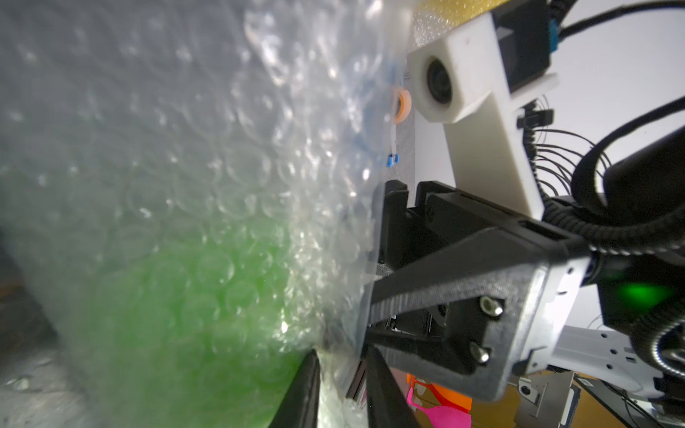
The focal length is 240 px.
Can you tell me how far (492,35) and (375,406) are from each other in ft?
0.40

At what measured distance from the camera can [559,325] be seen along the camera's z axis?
0.10 meters

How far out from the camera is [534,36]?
93 mm

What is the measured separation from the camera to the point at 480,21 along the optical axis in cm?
8.7

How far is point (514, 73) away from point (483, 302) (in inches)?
3.34

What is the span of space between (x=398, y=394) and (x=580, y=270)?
0.09 metres

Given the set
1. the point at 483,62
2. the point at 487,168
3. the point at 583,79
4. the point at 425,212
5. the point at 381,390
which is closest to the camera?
the point at 381,390

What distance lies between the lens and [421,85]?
0.10 m

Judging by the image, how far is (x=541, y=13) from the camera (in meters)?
0.09

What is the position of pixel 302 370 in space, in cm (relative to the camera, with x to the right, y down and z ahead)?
(-1.3, 4.7, 7.7)

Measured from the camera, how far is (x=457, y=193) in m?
0.14

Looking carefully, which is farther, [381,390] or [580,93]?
[580,93]

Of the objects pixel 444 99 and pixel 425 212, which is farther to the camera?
pixel 425 212

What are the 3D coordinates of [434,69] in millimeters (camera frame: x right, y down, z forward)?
(36, -53, 96)

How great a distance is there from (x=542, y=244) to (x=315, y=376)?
0.304 feet

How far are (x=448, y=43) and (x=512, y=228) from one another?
71mm

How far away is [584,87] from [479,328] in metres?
0.66

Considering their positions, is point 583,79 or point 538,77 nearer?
point 538,77

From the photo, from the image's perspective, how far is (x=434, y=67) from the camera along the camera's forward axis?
0.313 feet

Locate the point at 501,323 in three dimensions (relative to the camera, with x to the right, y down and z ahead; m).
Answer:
(0.062, 0.040, 0.094)

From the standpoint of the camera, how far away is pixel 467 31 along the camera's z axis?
0.09 m

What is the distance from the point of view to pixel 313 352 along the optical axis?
0.09 meters

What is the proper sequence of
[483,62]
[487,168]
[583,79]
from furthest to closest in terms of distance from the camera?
[583,79]
[487,168]
[483,62]
